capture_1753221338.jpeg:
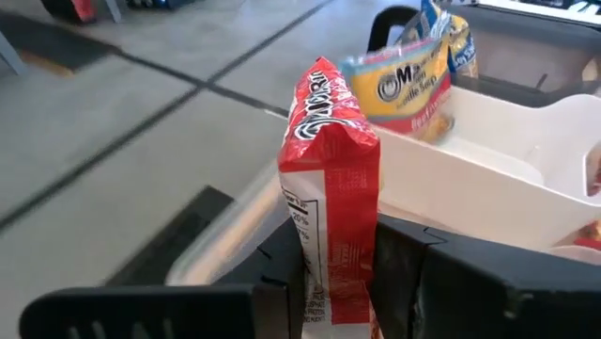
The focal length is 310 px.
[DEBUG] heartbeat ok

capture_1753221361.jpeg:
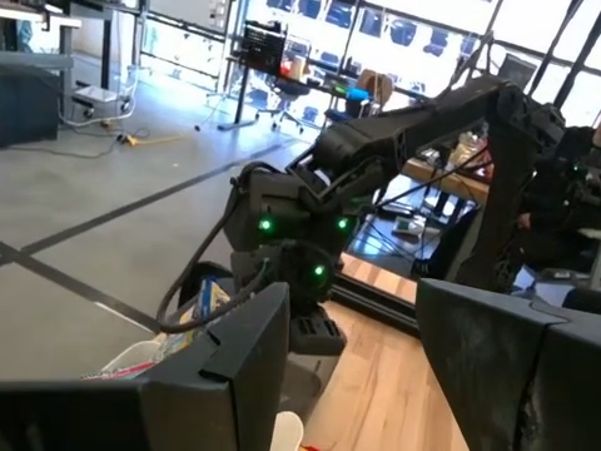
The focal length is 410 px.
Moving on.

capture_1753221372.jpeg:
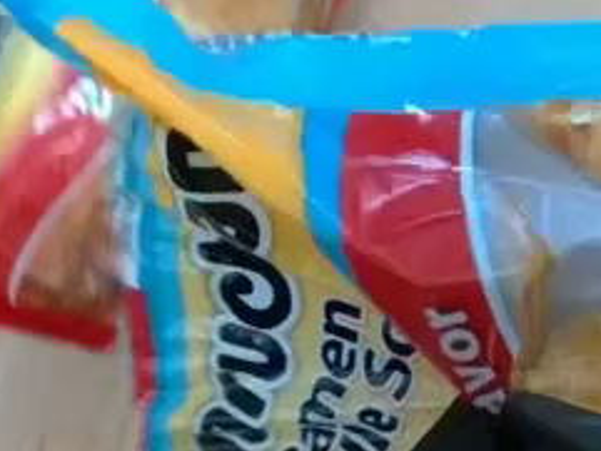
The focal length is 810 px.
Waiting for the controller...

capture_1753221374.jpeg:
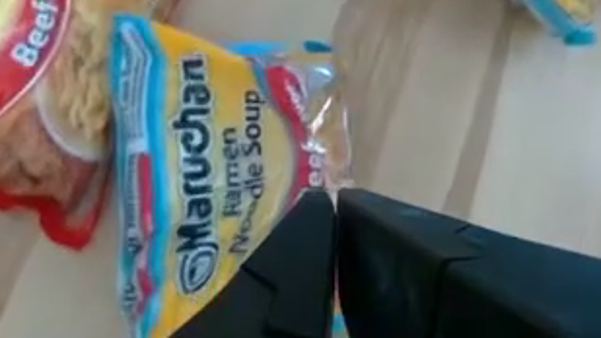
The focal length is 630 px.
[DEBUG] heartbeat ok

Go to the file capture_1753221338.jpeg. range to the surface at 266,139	154 cm.
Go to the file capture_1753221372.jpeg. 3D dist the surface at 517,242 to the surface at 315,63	3 cm.
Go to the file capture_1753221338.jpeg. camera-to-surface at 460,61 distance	35 cm.
